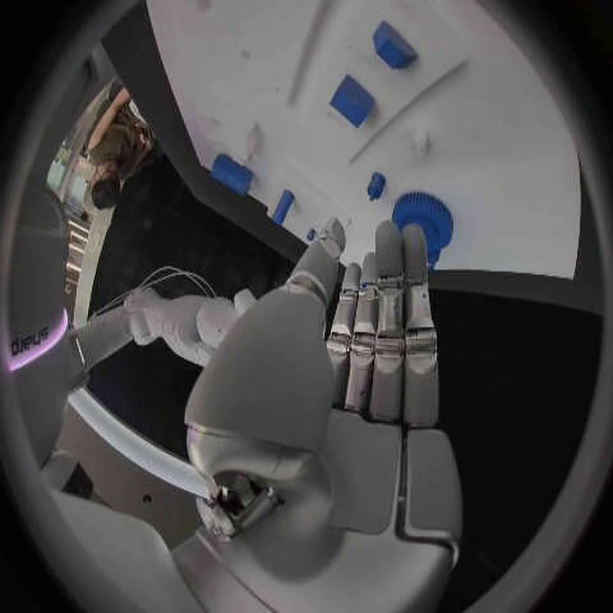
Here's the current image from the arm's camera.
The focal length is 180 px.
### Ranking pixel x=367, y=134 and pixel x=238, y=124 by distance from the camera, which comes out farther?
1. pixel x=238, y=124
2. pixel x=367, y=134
1.

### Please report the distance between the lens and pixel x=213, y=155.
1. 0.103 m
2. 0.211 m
2.

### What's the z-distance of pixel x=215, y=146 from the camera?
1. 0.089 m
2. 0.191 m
2.

